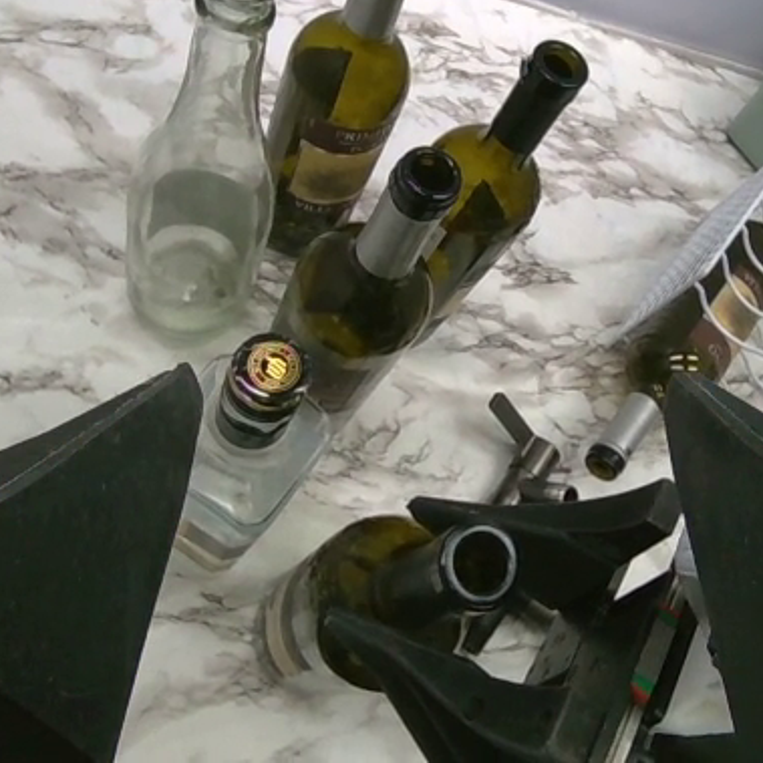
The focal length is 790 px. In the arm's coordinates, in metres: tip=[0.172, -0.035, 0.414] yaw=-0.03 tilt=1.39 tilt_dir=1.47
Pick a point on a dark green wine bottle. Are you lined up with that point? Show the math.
Dark green wine bottle: pixel (355, 304)
Where the gripper would land if lowered straight down: (213, 615)
Gap right in the picture ≈ 0.028 m
Gap up in the picture ≈ 0.122 m
Picture right, in the arm's axes = (cos(yaw), sin(yaw)) = (cos(-0.03), sin(-0.03)) = (1.000, -0.030)
Picture up, in the arm's axes = (-sin(yaw), cos(yaw)) = (0.030, 1.000)
Move = gap right * picture right + gap up * picture up = 0.028 * (1.000, -0.030) + 0.122 * (0.030, 1.000) = (0.032, 0.121) m
New position = tip + move = (0.172, -0.035) + (0.032, 0.121) = (0.204, 0.086) m
Length of the move = sqrt(0.032^2 + 0.121^2) = 0.125 m
Lined up (within 0.02 m)? 0.125 >= 0.02, so no
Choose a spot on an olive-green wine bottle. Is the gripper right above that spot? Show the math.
Olive-green wine bottle: pixel (347, 73)
Where the gripper would land if lowered straight down: (213, 615)
Gap right in the picture ≈ 0.013 m
Gap up in the picture ≈ 0.269 m
Picture right, in the arm's axes = (cos(yaw), sin(yaw)) = (cos(-0.03), sin(-0.03)) = (1.000, -0.030)
Picture up, in the arm's axes = (-sin(yaw), cos(yaw)) = (0.030, 1.000)
Move = gap right * picture right + gap up * picture up = 0.013 * (1.000, -0.030) + 0.269 * (0.030, 1.000) = (0.021, 0.269) m
New position = tip + move = (0.172, -0.035) + (0.021, 0.269) = (0.193, 0.234) m
Length of the move = sqrt(0.021^2 + 0.269^2) = 0.270 m
Lined up (within 0.02 m)? 0.270 >= 0.02, so no
